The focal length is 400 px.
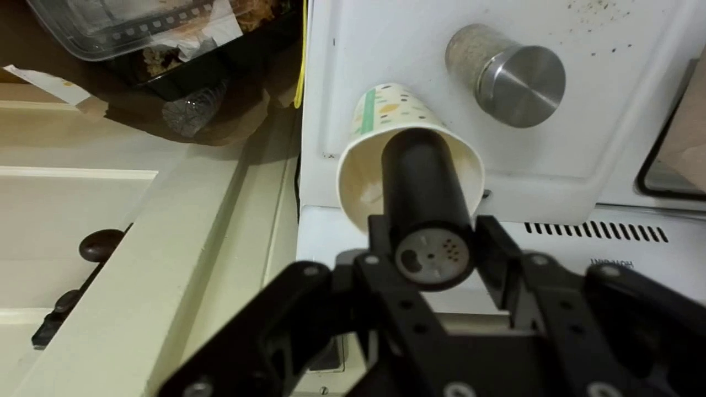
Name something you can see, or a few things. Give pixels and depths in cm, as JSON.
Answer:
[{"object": "metal lid", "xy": [524, 85], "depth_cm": 22.2}, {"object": "white board", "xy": [401, 44], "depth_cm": 30.2}]

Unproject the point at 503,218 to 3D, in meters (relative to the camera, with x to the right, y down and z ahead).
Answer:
(0.145, 0.018, 0.398)

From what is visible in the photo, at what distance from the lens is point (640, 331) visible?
4.28 inches

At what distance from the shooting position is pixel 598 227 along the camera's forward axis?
1.366ft

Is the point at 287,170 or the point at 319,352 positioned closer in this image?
the point at 319,352

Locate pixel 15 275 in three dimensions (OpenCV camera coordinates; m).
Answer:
(-0.470, 0.105, 0.559)

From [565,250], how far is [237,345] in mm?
380

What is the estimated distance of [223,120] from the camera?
0.541 meters

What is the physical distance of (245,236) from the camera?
0.489m

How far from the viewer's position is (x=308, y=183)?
1.192 feet

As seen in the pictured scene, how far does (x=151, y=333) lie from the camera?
334 mm

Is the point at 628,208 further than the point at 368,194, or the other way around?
the point at 628,208

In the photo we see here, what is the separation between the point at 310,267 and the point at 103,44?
18.10 inches

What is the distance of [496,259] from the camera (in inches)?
5.55

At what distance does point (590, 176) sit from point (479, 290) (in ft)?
0.492

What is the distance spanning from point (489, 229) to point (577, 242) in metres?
0.302

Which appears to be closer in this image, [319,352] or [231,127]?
[319,352]

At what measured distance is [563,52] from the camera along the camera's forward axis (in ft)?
1.022
